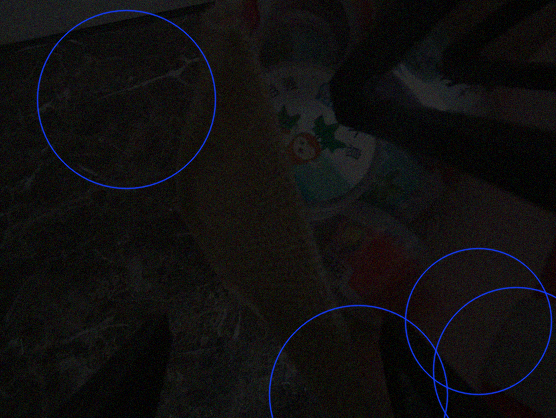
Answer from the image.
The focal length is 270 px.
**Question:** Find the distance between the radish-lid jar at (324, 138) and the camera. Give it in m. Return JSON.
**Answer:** {"result_m": 0.137}

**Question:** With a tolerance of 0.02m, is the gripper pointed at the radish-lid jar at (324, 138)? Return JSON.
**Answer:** {"result": false}

